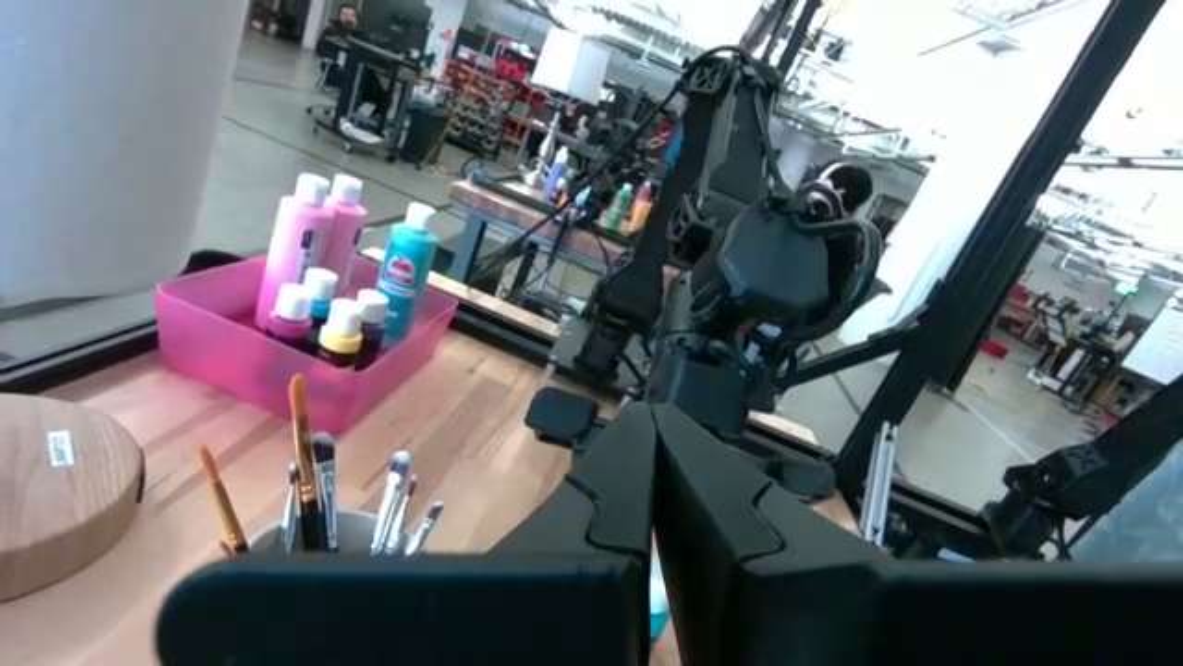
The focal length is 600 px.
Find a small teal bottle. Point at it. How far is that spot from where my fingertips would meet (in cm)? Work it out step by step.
Where the fingertips would meet: pixel (650, 442), depth ≈ 11.0 cm
Small teal bottle: pixel (403, 269), depth ≈ 63.3 cm
Ahead = object depth − fingertip depth = 63.3 − 11.0 = 52.3 cm
Right of the fingertips ≈ -21.2 cm
Down from the fingertips ≈ -9.2 cm
Straight-line distance = √(ahead² + right² + down²) = √(52.3² + (-21.2)² + (-9.2)²) = 57.2 cm
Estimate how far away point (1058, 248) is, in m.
4.46
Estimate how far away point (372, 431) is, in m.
0.53
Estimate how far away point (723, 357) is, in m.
0.37
